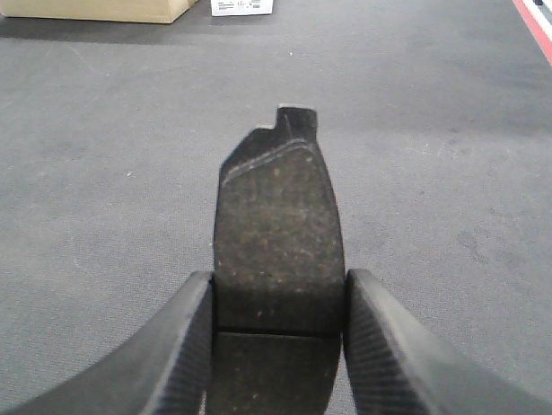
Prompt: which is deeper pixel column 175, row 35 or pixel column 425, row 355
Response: Pixel column 175, row 35.

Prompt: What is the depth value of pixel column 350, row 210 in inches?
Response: 18.6 inches.

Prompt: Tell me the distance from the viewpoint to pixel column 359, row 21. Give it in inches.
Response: 34.7 inches.

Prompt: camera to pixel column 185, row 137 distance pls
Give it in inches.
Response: 23.5 inches.

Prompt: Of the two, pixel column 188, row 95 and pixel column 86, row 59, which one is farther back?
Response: Pixel column 86, row 59.

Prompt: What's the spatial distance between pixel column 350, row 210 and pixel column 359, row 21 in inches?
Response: 22.2 inches.

